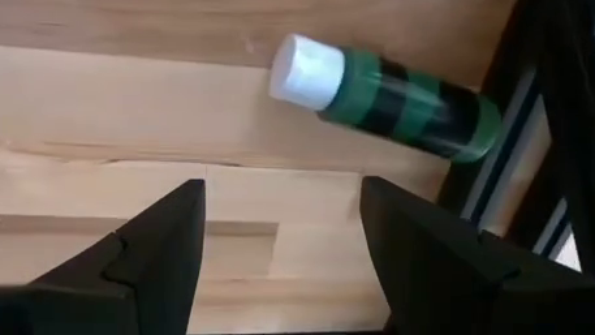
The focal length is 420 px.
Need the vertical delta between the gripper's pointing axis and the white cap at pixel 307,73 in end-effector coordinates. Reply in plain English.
The white cap at pixel 307,73 is 1.3 centimeters up.

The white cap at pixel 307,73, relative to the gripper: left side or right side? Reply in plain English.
It's right for the white cap at pixel 307,73.

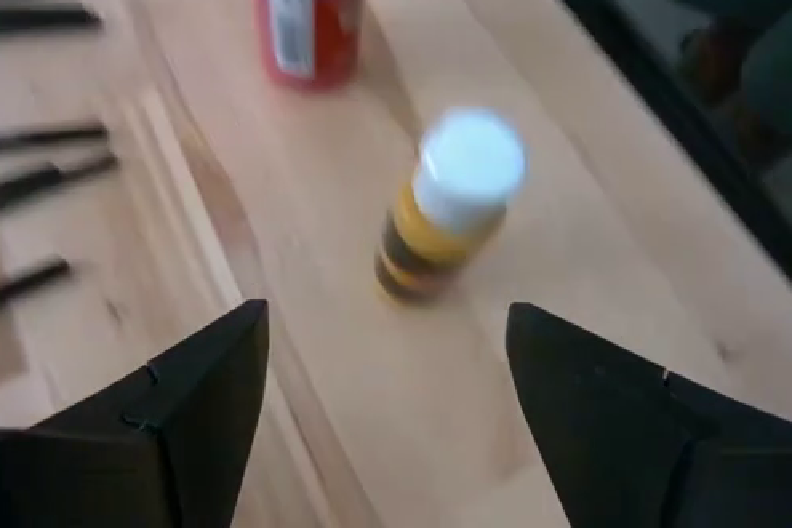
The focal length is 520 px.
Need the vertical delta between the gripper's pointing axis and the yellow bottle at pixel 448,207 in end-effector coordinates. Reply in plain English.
The yellow bottle at pixel 448,207 is 1.7 centimeters up.

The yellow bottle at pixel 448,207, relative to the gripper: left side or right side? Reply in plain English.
It's right for the yellow bottle at pixel 448,207.

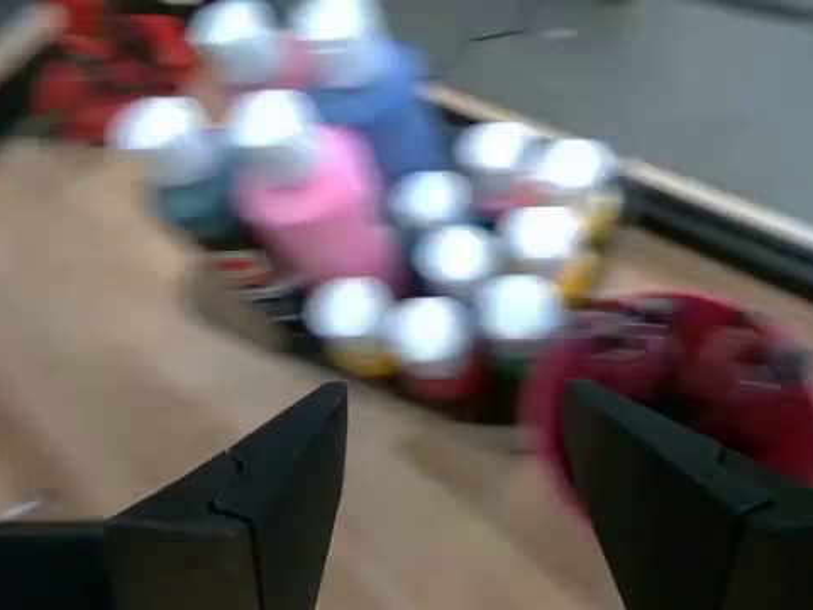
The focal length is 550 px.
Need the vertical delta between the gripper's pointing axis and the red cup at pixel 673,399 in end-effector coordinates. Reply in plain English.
The red cup at pixel 673,399 is 3.8 centimeters down.

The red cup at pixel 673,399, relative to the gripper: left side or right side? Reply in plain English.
It's right for the red cup at pixel 673,399.

